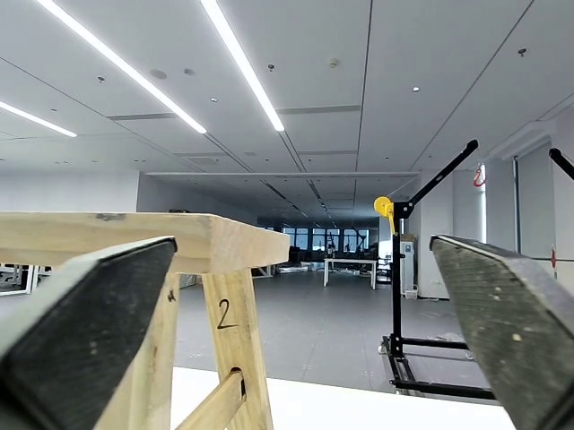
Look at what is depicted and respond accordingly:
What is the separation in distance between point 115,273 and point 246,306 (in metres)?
0.144

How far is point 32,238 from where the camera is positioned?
12.0cm

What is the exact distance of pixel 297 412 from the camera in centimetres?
36.7

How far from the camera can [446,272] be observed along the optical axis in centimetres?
8.4

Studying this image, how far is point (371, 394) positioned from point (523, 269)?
43.4 centimetres

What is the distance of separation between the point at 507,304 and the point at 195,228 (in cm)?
10.1

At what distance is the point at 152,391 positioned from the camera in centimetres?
11.5

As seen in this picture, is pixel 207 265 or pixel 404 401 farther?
pixel 404 401

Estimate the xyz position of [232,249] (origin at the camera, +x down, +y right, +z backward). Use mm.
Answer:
(10, -30, -129)

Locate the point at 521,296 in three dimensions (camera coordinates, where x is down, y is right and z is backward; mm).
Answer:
(15, 48, -58)

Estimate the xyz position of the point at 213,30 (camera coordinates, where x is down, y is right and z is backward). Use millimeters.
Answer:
(-1296, -540, -1785)

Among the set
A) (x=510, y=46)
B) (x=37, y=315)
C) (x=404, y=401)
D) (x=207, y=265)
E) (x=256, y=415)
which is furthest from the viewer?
(x=510, y=46)

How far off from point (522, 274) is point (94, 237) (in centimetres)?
14.6

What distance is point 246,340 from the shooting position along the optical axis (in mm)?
202

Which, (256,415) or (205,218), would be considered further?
(256,415)

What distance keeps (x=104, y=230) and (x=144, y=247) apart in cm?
5.9

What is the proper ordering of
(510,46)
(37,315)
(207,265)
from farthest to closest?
1. (510,46)
2. (207,265)
3. (37,315)

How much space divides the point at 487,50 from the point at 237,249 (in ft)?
8.029

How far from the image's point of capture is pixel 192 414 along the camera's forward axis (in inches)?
6.17

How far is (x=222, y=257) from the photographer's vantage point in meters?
0.118

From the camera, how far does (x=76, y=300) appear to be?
52 mm

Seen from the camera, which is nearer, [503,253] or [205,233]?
[503,253]

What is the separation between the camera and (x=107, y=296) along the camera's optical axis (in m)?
0.059
